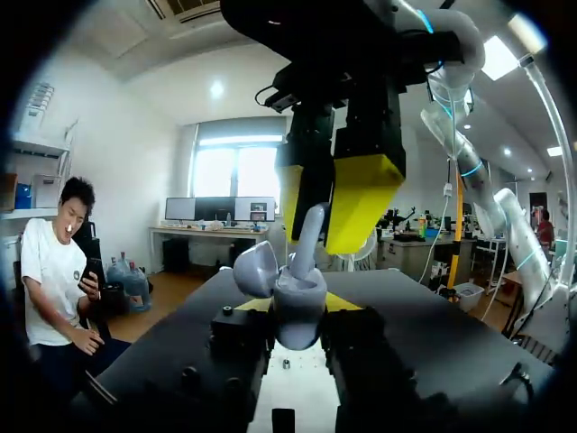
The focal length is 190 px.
> Which is closer to the camera if you compare pixel [227, 138] and the earbud case at pixel [298, 308]?
Comparing pixel [227, 138] with the earbud case at pixel [298, 308], the nearer to the camera is the earbud case at pixel [298, 308].
> Work out whether pixel [303, 131] or pixel [410, 179] is the more distant one.
When pixel [303, 131] and pixel [410, 179] are compared by camera distance, the farther is pixel [410, 179].
> Which is the closer of the two, pixel [414, 363] or pixel [431, 258]?
Out of pixel [414, 363] and pixel [431, 258], closest to the camera is pixel [414, 363].
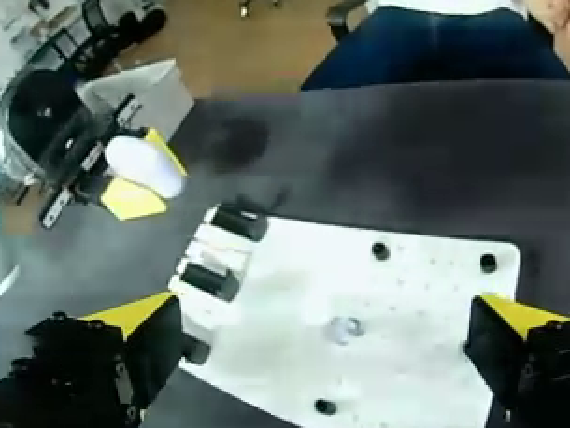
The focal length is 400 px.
> Which is closer to the camera if you compare the board at pixel [408, 277] and pixel [129, 45]?
Comparing the board at pixel [408, 277] with pixel [129, 45], the nearer to the camera is the board at pixel [408, 277].
> Work out whether pixel [219, 359] or pixel [529, 376] is the more distant one.
When pixel [219, 359] and pixel [529, 376] are compared by camera distance, the farther is pixel [219, 359].
> Which is the closer of the two, pixel [471, 187] or pixel [385, 38]?
Out of pixel [471, 187] and pixel [385, 38], closest to the camera is pixel [471, 187].
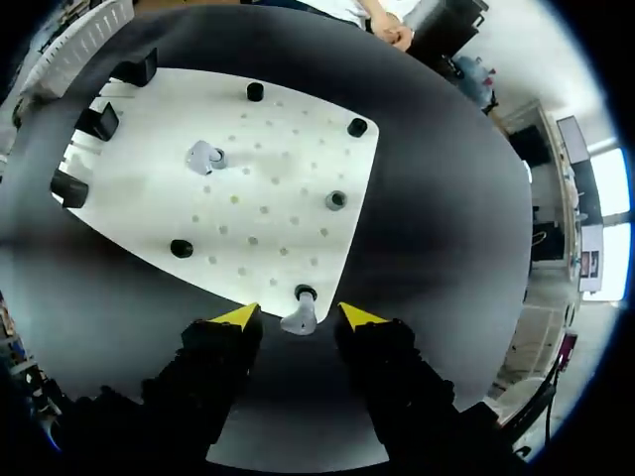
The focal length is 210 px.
> Which is closer to the camera if you compare the earbud at pixel [297, 321] and pixel [177, 219]?
Comparing the earbud at pixel [297, 321] with pixel [177, 219], the nearer to the camera is the earbud at pixel [297, 321].
> Which is the closer of the two, pixel [452, 375] or pixel [243, 193]?
Out of pixel [452, 375] and pixel [243, 193], closest to the camera is pixel [243, 193].
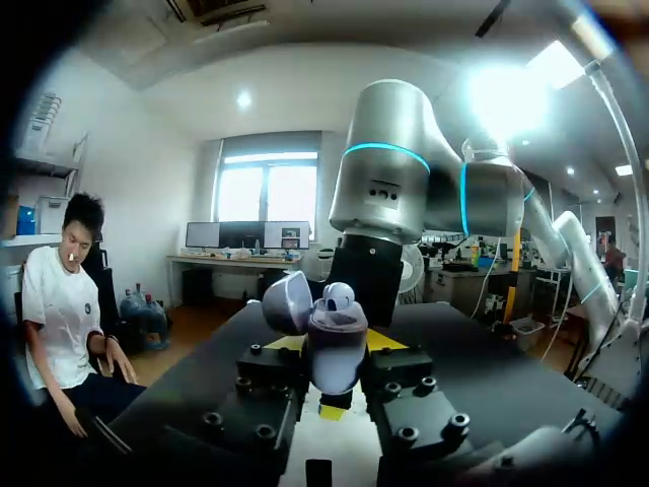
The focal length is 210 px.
> Which is closer to the camera if you compare the case at pixel [334, 344] and pixel [467, 399]?
Comparing the case at pixel [334, 344] with pixel [467, 399], the nearer to the camera is the case at pixel [334, 344].
> Which is the closer of the two, pixel [308, 228] or pixel [427, 89]?
Out of pixel [308, 228] and pixel [427, 89], closest to the camera is pixel [427, 89].
